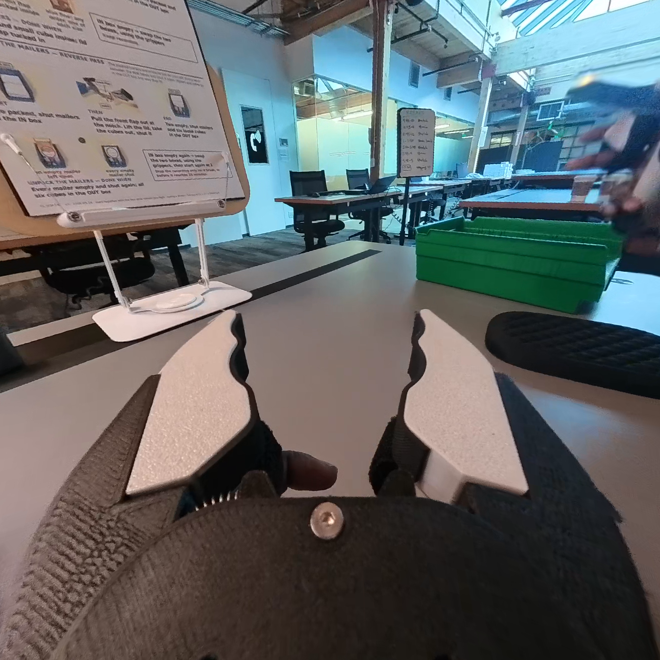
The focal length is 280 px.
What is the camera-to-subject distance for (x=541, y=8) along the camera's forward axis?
4912 mm

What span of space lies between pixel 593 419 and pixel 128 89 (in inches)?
25.66

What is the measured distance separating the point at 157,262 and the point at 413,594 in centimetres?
453.4

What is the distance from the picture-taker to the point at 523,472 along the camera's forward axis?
0.06m

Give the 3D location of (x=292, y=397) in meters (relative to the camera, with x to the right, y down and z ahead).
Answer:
(-0.037, 0.068, 0.275)

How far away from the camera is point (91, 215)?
342mm

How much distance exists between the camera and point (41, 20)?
313mm

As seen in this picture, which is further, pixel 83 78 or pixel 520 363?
pixel 83 78

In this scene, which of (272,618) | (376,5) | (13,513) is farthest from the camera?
(376,5)

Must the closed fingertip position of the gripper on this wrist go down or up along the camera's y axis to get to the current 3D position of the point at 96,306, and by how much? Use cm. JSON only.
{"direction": "up", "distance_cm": 18.0}

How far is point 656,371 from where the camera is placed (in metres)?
0.26

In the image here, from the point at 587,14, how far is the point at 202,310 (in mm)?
7881

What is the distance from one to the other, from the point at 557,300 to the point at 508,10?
7.79m

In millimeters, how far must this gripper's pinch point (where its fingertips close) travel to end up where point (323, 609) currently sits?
115

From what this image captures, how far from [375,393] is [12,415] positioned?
352mm

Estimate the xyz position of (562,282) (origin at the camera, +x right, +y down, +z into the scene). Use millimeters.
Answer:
(338, -69, 403)

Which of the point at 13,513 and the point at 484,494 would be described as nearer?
the point at 484,494

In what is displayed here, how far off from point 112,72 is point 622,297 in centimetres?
82.2

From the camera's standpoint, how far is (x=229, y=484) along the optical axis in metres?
0.07

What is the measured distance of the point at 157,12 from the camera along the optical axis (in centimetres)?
39.0

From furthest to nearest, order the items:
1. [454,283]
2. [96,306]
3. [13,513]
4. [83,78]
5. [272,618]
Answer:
1. [96,306]
2. [454,283]
3. [83,78]
4. [13,513]
5. [272,618]

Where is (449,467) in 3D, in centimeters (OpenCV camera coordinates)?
(2.7, 3.1, 6.2)

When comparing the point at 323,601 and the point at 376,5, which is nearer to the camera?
the point at 323,601

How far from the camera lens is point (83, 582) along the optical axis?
4.5cm

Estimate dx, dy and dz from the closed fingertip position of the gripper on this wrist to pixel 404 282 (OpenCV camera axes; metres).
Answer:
(0.154, -0.088, 0.423)

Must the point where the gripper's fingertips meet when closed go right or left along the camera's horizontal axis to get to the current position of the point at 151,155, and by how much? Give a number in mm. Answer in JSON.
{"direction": "left", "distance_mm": 254}

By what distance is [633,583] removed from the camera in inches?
1.78
